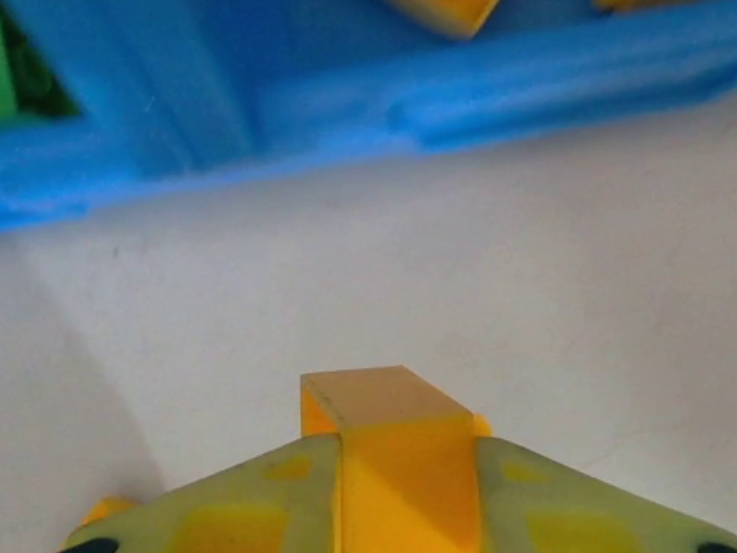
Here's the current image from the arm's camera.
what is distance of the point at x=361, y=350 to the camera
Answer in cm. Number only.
18.4
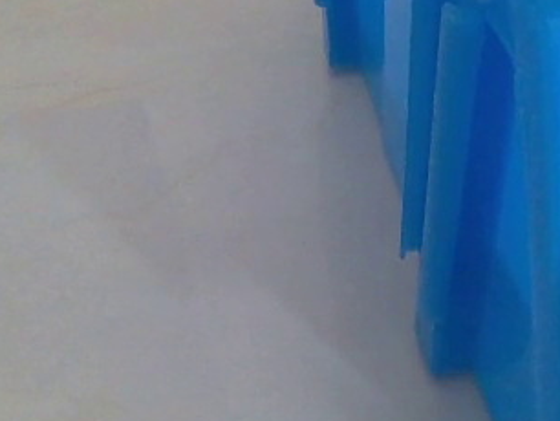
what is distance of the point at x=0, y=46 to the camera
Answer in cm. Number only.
31.5
